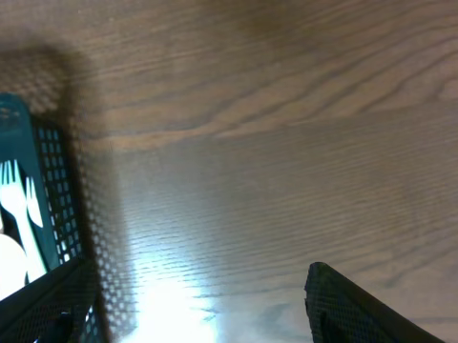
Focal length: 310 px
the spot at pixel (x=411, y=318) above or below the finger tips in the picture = Below
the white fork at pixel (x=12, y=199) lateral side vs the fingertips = Left
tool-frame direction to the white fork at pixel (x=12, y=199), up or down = Down
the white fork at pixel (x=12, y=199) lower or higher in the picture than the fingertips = Higher
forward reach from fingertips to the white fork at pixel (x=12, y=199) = 0.193 m
